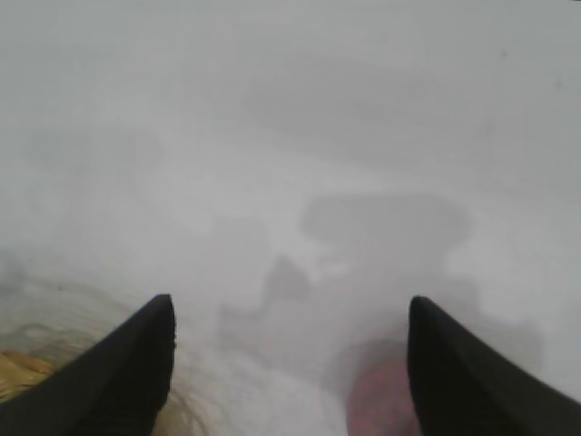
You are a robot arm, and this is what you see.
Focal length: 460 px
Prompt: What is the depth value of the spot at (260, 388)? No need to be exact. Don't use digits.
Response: eleven inches

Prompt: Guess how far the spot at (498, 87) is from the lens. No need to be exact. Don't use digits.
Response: eleven inches

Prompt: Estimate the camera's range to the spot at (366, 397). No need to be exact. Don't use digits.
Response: eleven inches

